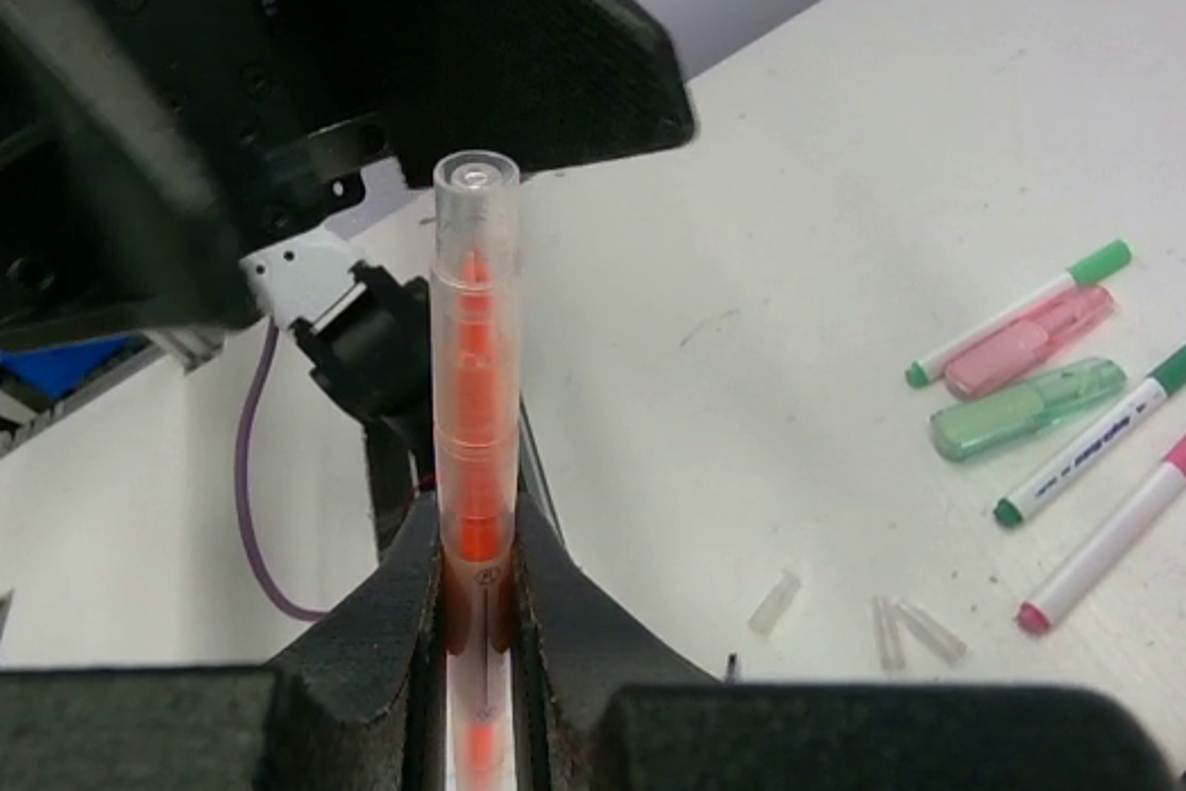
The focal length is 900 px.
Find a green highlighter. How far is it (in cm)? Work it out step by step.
Position in the image: (969, 429)
Edges: (1018, 381), (1037, 432)
Apparent size = √((1037 - 1018)² + (432 - 381)²) = 54 px
True size ≈ 2.6 cm
Distance from the camera = focal length · true size / apparent size = 900 · 2.6 / 54 = 43.3 cm
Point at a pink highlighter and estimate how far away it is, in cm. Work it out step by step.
Position in the image: (1021, 345)
Edges: (950, 390), (1106, 293)
Apparent size = √((1106 - 950)² + (390 - 293)²) = 184 px
True size ≈ 8.8 cm
Distance from the camera = focal length · true size / apparent size = 900 · 8.8 / 184 = 43.0 cm
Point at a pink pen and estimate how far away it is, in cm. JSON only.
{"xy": [1105, 547], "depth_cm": 36.9}
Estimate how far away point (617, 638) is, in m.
0.087
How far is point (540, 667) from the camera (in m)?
0.081
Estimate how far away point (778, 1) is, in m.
0.748
